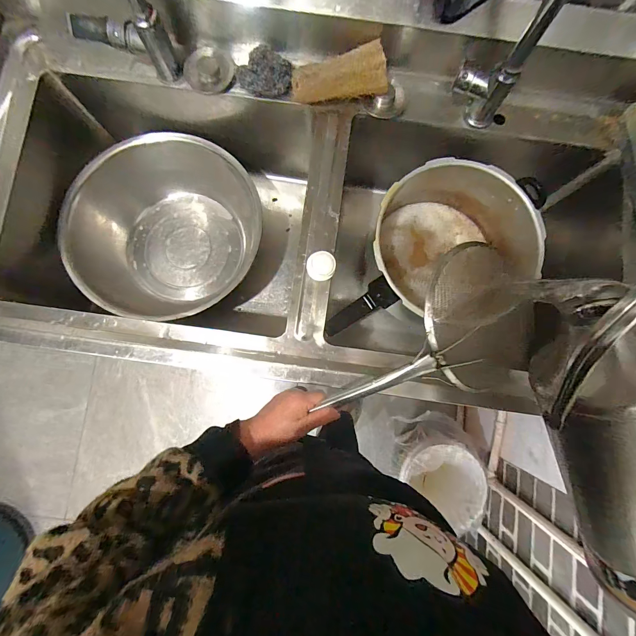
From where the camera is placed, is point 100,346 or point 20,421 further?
point 20,421

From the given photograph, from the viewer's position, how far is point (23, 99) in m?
0.548

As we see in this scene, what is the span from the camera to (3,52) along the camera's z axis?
1.819 feet

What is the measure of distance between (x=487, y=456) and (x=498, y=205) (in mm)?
812

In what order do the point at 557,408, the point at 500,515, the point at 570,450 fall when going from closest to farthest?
the point at 557,408
the point at 570,450
the point at 500,515

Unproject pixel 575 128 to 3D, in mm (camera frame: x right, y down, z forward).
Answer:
(459, -339, 574)

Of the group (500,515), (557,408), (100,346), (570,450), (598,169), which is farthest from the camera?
(500,515)

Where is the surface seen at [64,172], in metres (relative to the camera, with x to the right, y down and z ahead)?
(-0.495, -0.285, 0.629)

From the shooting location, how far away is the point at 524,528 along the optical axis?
0.865 metres

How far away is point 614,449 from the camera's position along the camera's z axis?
327mm

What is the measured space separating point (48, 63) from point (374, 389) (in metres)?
0.756

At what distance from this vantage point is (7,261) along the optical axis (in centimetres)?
56.3

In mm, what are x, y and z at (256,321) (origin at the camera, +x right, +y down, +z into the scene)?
(-150, 8, 789)

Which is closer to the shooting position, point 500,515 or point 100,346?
point 100,346

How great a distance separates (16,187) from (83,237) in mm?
127

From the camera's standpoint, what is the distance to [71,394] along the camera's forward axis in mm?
1292

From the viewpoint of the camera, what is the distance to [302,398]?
46.3 cm

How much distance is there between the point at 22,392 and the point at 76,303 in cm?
87.1

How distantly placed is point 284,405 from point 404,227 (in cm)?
51.8

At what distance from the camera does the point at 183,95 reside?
593 mm

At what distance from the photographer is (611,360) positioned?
1.010ft

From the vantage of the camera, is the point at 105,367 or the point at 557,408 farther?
the point at 105,367

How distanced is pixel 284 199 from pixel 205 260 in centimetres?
24.3
